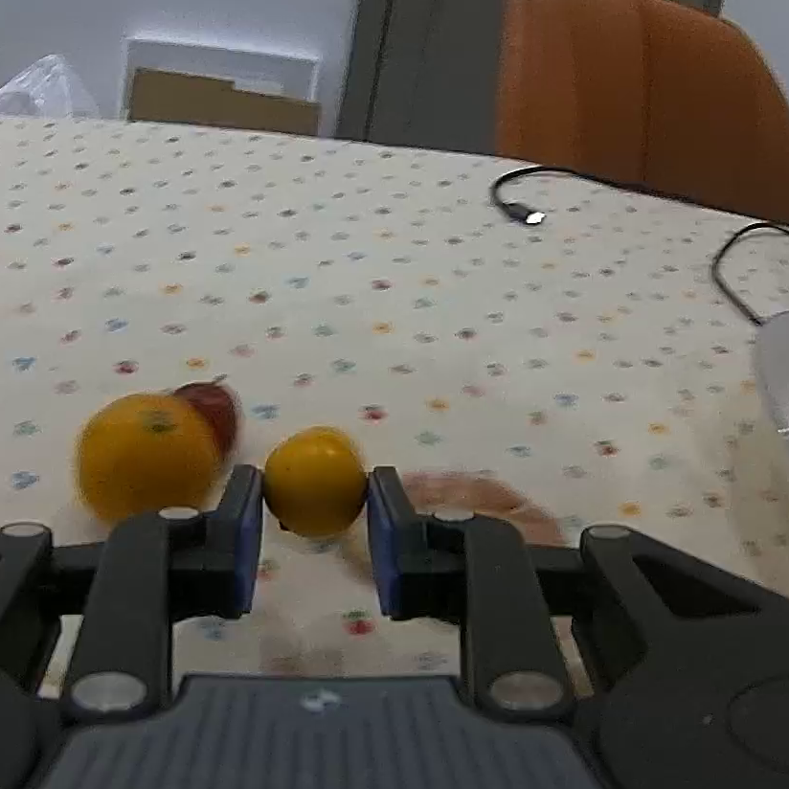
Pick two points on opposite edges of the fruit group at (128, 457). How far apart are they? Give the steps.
Physical size ≈ 3.8 cm
Edge pixels: (77, 468), (215, 440)
Apparent size = √((215 - 77)² + (468 - 440)²) = 141 px
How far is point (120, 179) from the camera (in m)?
0.387
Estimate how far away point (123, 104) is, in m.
1.600
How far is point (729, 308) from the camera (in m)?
0.364
